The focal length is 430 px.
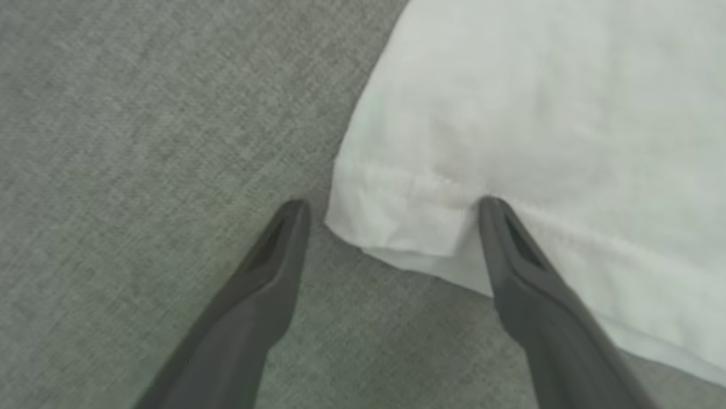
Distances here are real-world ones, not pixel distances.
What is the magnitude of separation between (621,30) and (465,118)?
0.035m

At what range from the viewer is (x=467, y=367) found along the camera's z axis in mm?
98

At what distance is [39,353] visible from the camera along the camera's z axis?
10.3cm

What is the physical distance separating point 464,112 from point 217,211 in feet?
0.181

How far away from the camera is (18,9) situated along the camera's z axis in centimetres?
8.6

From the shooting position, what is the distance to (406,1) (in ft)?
0.260

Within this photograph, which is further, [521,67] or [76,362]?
[76,362]

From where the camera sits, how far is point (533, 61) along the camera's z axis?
8.0 centimetres

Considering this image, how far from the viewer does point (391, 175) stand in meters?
0.086

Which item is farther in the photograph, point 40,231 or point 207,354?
point 40,231

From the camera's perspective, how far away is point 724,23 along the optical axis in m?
0.077

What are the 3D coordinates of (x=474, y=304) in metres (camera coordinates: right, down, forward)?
(0.025, 0.022, 0.094)

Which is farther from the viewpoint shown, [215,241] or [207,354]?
[215,241]

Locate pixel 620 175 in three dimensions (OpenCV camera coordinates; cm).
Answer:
(5.4, -0.6, 8.7)

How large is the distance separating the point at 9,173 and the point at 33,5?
1.43 inches

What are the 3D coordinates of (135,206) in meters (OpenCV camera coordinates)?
(-0.049, 0.000, 0.093)

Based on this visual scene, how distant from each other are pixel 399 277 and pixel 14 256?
87mm

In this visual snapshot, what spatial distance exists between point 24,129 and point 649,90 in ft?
0.428

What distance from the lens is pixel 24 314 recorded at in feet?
0.331

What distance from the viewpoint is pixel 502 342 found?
96 mm
